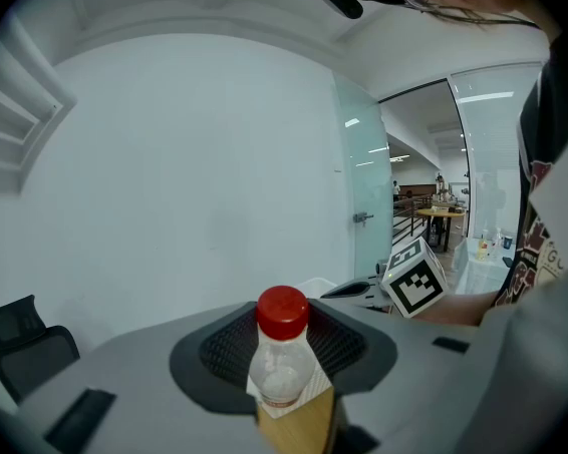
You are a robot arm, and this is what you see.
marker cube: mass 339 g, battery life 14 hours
Operator: How much larger is the depth of the surface at x=368, y=252 than that of the surface at x=167, y=158?
Robot: 852 mm.
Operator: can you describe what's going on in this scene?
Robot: a small clear bottle with a red lid is held between the dark gripper jaws above a grey surface. to the right, someone's arm is next to a white cube with black-and-white markers, and an open glass door leads to another room with a round table. there's a plain white wall behind and a black chair on the left.
Operator: Could you tell me how far apart the surface at x=167, y=158 and the red cap at x=284, y=311 really are?
Robot: 863 mm.
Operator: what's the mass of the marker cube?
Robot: the marker cube's mass is 339 g.
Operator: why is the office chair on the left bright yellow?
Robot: it's not yellow, it's black
Operator: I'm checking: the red cap at x=284, y=311 further than 46 mm from the camera?
Robot: Yes.
Operator: Depth-wise, which is further back, the surface at x=370, y=234 or the surface at x=403, y=163?
Robot: The surface at x=403, y=163.
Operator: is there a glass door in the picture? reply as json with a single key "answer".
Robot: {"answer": "yes"}
